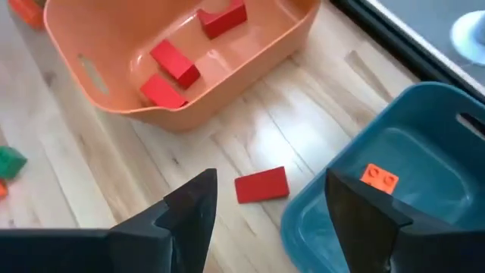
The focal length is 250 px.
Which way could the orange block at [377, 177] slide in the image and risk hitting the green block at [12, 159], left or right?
Left

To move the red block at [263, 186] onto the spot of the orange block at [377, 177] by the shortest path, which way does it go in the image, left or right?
Right

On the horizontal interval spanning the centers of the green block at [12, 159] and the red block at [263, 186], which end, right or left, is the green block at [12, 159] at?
Left

